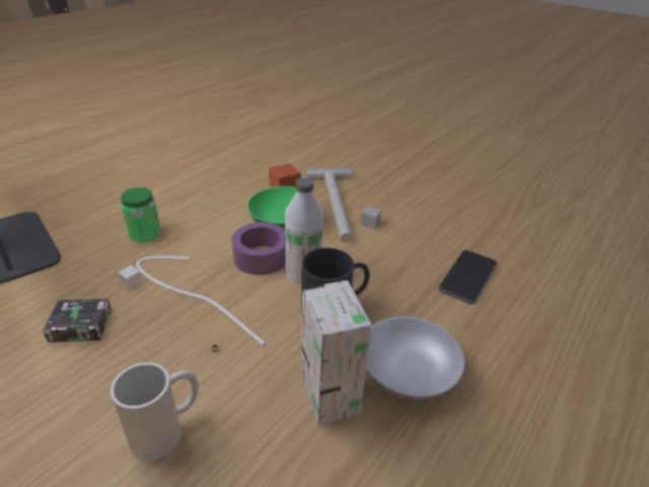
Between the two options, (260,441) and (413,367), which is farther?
(413,367)

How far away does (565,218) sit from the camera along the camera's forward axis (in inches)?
44.97

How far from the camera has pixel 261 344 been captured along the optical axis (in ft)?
2.63

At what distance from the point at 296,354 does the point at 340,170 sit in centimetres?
58.2

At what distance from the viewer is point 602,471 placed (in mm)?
648

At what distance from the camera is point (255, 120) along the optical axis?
1541mm

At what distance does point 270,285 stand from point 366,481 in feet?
1.31

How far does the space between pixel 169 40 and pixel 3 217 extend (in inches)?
58.20

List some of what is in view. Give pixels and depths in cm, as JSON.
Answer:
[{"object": "block", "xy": [130, 277], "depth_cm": 88.6}, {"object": "bowl", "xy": [414, 358], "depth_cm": 78.5}, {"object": "bottle", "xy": [302, 227], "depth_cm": 84.9}]

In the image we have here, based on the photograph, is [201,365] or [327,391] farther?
[201,365]

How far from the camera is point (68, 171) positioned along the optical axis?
1238mm

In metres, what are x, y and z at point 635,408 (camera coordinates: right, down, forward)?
(0.456, 0.242, 0.728)

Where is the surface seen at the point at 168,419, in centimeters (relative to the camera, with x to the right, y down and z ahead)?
(-19.4, 21.9, 61.8)

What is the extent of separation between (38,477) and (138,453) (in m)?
0.12

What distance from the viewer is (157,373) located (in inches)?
24.88

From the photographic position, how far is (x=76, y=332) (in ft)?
2.56

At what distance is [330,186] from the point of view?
1.18 m

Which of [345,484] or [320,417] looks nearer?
[345,484]
